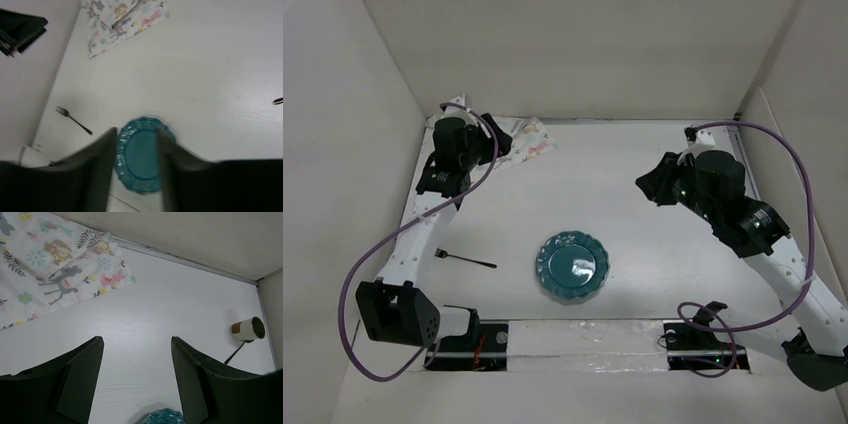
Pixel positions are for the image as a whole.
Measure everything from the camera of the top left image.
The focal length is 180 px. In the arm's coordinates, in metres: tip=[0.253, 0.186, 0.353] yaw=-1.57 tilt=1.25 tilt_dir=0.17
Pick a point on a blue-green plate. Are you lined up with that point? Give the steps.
Blue-green plate: at (141, 159)
Spot straight below the gripper: (203, 153)
Error right in the picture ≈ -0.169 m
Error up in the picture ≈ -0.007 m
Picture right, in the arm's axes = (cos(yaw), sin(yaw)) = (cos(-1.57), sin(-1.57)) = (0.001, -1.000)
Picture up, in the arm's axes = (-sin(yaw), cos(yaw)) = (1.000, 0.001)
Move = error right · picture right + error up · picture up = -0.169 · (0.001, -1.000) + (-0.007) · (1.000, 0.001) = (-0.007, 0.169) m
New position = tip + move = (0.253, 0.186) + (-0.007, 0.169) = (0.246, 0.355) m
Distance to move = √((-0.007)² + 0.169²) = 0.169 m
Lined up (within 0.02 m)? 0.169 ≥ 0.02, so no
